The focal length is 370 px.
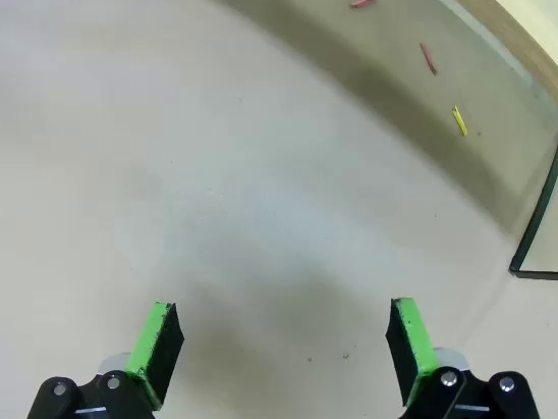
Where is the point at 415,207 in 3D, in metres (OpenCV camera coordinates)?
(0.103, -0.001, 0.264)

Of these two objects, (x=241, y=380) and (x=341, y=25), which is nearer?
(x=241, y=380)

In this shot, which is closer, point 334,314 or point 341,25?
point 334,314

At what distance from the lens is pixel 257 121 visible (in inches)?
10.01

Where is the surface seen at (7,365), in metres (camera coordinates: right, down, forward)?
(-0.213, 0.123, 0.215)

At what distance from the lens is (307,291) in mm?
249

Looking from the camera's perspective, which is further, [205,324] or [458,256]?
[458,256]

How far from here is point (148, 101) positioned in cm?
24.6

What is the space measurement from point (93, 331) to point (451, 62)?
14.12 inches

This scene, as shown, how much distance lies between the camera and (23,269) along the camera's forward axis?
0.736ft

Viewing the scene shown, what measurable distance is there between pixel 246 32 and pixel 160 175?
0.127m

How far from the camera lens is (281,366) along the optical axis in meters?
0.242

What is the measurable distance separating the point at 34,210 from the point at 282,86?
8.10 inches

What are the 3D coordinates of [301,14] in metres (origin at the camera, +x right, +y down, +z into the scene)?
(0.018, -0.155, 0.266)

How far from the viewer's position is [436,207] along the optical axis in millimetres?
266

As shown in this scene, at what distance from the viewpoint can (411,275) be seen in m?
0.259

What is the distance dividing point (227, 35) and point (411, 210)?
192 millimetres

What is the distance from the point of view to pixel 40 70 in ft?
0.776

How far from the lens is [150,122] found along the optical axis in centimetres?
24.5

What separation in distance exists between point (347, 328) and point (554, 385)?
10.00 inches

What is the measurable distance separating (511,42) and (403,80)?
0.528 feet
